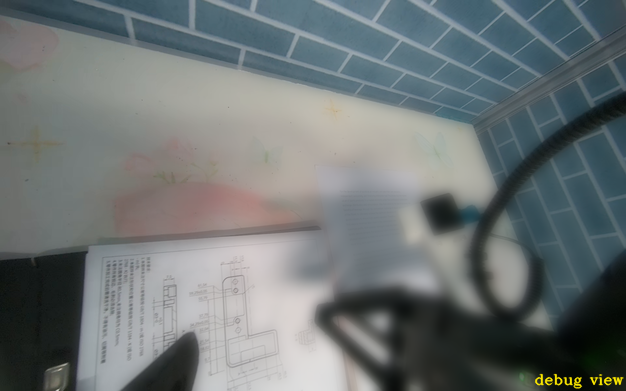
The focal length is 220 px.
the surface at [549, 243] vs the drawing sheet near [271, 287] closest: The drawing sheet near [271, 287].
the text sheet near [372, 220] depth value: 321 mm.
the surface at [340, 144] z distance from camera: 335 mm.
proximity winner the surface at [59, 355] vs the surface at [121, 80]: The surface at [59, 355].
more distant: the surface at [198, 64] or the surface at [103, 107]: The surface at [198, 64].
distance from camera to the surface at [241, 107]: 272 mm.
